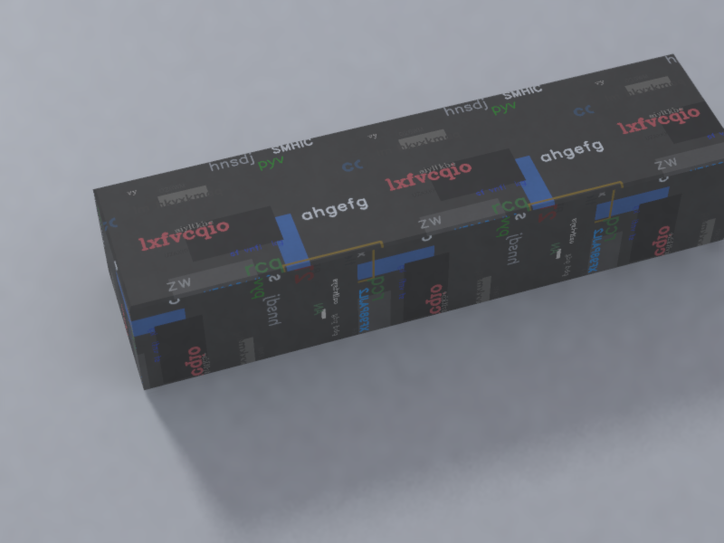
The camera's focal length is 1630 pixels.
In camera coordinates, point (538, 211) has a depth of 45.4 cm.
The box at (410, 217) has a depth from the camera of 45.0 cm.
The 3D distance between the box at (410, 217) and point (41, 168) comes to 13.3 cm.
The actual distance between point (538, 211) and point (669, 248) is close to 5.5 cm.
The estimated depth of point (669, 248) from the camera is 48.7 cm.
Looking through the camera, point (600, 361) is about 46.4 cm away.
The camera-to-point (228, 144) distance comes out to 52.2 cm.
